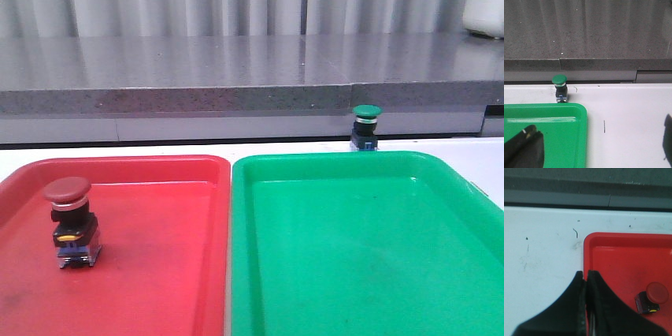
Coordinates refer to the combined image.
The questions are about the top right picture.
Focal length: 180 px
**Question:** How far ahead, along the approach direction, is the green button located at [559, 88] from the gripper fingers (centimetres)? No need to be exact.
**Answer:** 35 cm

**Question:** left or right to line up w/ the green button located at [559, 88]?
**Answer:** Left

